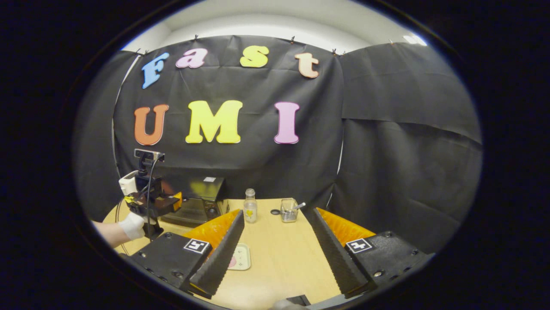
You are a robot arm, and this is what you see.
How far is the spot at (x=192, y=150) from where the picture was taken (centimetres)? 74.2 cm
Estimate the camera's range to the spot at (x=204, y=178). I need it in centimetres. 60.9 cm
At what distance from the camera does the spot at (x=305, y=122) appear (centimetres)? 88.0 cm
